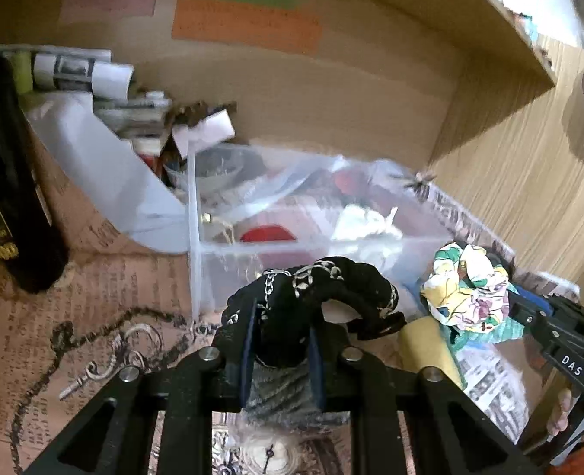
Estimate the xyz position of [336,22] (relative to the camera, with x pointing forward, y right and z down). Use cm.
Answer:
(29.1, 7.0, -31.3)

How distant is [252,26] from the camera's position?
0.270m

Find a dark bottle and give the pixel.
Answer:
(0,182)

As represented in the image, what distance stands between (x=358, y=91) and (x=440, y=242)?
0.281 metres

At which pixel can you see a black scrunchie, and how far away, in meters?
(316,294), 0.107 meters

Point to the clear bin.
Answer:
(238, 255)

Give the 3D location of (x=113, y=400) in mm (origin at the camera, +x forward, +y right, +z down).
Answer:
(52, -50, 46)

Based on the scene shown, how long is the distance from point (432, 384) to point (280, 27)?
400mm

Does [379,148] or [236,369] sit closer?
[236,369]

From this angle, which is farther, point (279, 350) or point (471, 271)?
point (471, 271)

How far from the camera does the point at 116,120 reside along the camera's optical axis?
0.643ft

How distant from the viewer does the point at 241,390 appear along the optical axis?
67 millimetres

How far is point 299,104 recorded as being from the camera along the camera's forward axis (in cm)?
36.9

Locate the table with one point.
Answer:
[22,325]

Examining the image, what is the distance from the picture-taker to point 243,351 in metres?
0.082

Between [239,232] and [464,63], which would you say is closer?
[239,232]

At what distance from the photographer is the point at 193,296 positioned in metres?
0.171

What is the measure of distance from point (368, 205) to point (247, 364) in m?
0.339

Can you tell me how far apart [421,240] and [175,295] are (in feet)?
0.725

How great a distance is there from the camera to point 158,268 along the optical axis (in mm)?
219

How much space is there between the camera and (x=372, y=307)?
0.422ft
